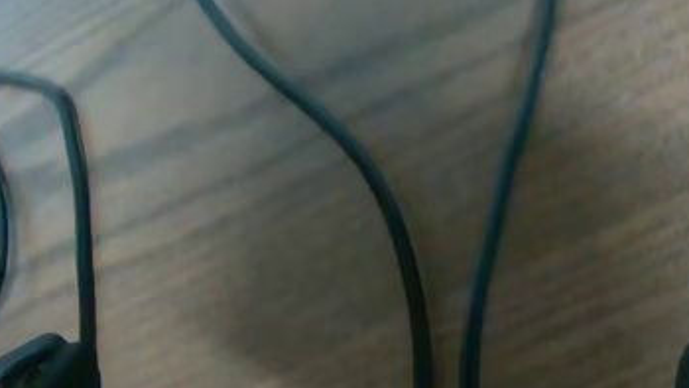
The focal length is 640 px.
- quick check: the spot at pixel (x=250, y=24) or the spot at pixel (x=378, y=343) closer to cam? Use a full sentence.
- When the spot at pixel (x=250, y=24) and the spot at pixel (x=378, y=343) are compared by distance to the camera, the closer is the spot at pixel (x=378, y=343).
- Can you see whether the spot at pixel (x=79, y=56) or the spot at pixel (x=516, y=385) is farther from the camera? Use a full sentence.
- Given the spot at pixel (x=79, y=56) and the spot at pixel (x=516, y=385), the farther one from the lens is the spot at pixel (x=79, y=56).
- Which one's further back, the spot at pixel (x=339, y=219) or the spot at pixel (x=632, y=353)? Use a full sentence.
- Of the spot at pixel (x=339, y=219) and the spot at pixel (x=632, y=353), the more remote from the camera is the spot at pixel (x=339, y=219).
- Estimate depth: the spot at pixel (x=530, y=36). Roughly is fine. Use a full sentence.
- In camera coordinates, the spot at pixel (x=530, y=36) has a depth of 18 centimeters.
